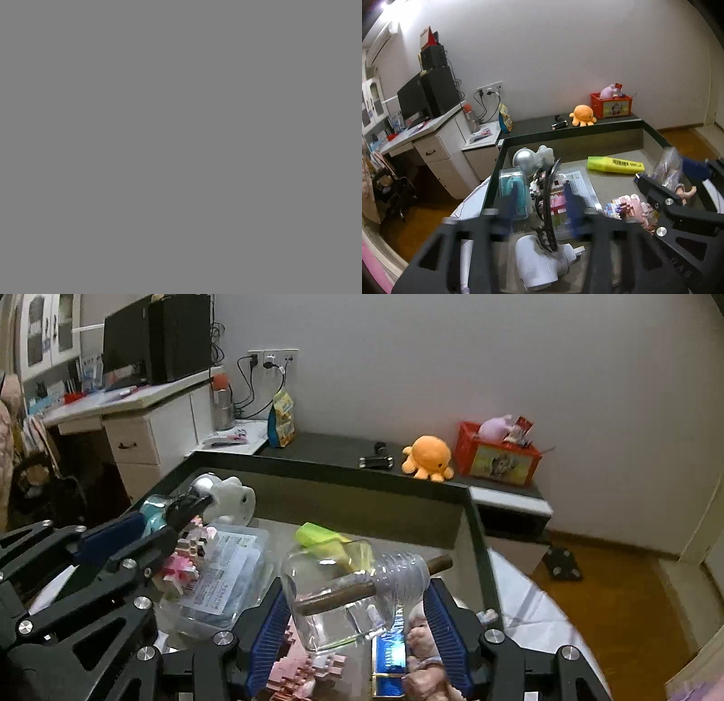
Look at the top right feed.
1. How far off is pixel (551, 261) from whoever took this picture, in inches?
Its depth is about 3.4 inches.
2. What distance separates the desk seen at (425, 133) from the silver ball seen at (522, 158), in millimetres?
It's about 847 millimetres.
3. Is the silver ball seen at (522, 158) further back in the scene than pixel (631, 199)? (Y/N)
Y
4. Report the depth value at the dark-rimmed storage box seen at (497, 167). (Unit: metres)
It's roughly 0.187 metres from the lens.
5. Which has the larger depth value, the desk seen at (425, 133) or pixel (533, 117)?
pixel (533, 117)
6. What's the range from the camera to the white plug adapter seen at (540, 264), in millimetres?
That's 82 millimetres.
